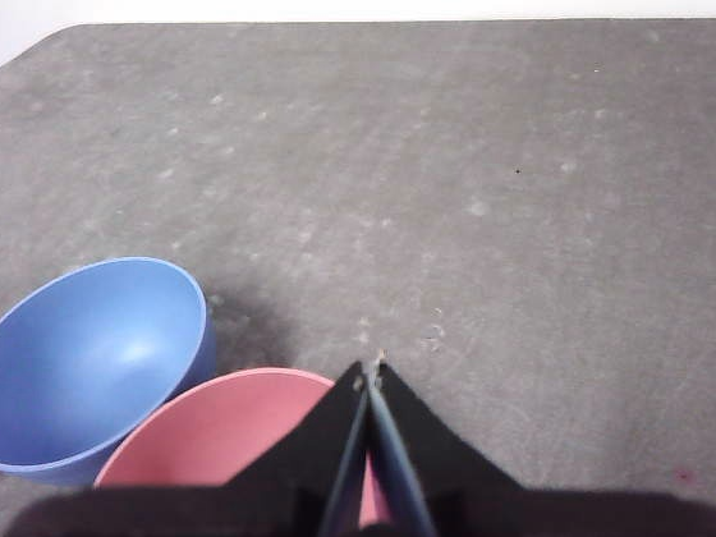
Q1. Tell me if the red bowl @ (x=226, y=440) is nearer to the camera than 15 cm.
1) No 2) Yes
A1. 1)

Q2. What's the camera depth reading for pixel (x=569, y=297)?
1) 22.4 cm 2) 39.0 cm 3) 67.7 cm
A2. 2)

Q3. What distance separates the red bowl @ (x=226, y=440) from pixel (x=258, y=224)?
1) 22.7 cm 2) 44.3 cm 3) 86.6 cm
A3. 1)

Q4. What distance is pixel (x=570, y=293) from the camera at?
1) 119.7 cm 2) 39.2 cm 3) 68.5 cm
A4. 2)

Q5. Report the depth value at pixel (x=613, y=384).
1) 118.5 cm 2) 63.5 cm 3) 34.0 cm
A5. 3)

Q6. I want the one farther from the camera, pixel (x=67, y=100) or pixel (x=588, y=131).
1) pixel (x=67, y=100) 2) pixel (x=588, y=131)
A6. 1)

